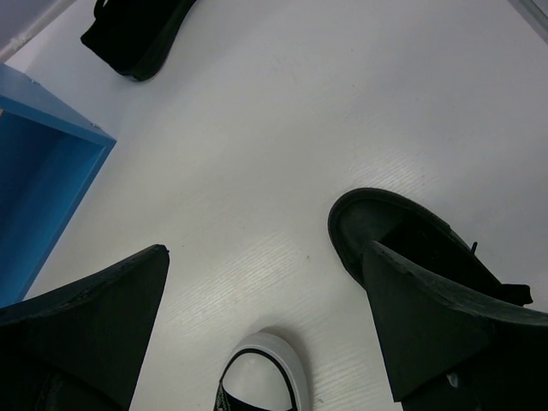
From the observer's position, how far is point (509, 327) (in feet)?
0.18

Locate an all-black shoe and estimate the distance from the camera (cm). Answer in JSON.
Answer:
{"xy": [385, 223], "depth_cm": 28.2}

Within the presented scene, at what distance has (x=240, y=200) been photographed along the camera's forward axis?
1.190ft

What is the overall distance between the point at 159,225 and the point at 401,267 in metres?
0.33

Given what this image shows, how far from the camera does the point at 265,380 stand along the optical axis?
11.61 inches

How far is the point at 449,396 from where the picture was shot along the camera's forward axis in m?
0.08

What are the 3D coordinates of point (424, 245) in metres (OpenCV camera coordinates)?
(0.120, 0.030, 0.272)

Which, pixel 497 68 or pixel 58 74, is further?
pixel 58 74

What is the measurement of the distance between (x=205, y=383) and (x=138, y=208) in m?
0.21

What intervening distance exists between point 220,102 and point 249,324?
0.799 ft

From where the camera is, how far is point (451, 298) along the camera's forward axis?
0.08 m

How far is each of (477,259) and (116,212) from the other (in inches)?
15.03

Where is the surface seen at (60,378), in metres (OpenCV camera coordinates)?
(-0.049, 0.039, 0.076)

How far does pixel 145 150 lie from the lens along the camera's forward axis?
0.40 meters

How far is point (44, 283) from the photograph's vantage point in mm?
423

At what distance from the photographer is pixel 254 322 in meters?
0.34

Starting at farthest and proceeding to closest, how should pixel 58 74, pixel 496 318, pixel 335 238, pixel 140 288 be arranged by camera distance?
pixel 58 74 > pixel 335 238 > pixel 140 288 > pixel 496 318

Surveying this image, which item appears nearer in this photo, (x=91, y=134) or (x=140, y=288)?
(x=140, y=288)
